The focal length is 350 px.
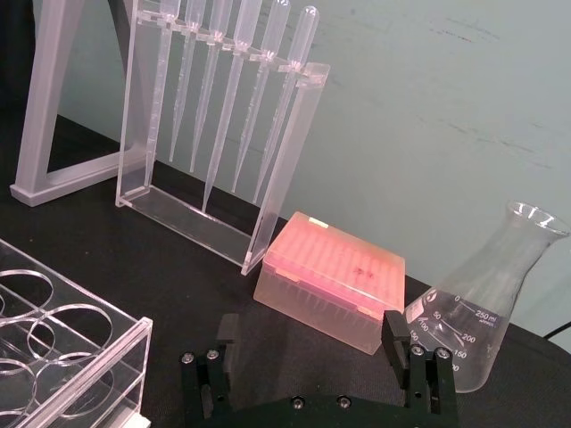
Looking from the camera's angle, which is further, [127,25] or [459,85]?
[459,85]

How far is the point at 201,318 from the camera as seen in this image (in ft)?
0.881

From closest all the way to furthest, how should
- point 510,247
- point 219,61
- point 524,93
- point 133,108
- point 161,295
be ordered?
1. point 510,247
2. point 161,295
3. point 133,108
4. point 524,93
5. point 219,61

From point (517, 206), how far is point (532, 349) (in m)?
0.192

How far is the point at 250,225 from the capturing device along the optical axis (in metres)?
0.403

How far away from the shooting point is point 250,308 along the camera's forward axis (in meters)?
0.291

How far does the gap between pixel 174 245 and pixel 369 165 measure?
0.444m

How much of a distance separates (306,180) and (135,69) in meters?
0.465

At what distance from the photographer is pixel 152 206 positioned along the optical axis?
362 mm

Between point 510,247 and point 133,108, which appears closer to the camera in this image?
point 510,247

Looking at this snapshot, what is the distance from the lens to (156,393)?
21.2 cm

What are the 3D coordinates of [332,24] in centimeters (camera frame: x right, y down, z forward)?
(8.0, -32.3, 59.1)

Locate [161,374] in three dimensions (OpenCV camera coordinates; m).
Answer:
(-0.078, 0.102, 0.223)

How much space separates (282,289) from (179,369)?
9.7cm

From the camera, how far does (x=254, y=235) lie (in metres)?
0.308

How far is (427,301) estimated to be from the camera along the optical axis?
283 mm

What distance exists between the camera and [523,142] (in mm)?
566

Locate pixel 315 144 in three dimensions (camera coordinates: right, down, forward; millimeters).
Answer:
(60, -137, 688)

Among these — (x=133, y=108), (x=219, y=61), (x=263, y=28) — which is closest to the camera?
(x=133, y=108)

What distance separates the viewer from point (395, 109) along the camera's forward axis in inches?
24.03

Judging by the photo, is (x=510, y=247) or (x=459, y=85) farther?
(x=459, y=85)

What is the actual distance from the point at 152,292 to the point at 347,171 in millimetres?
491

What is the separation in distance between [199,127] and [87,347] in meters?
0.190
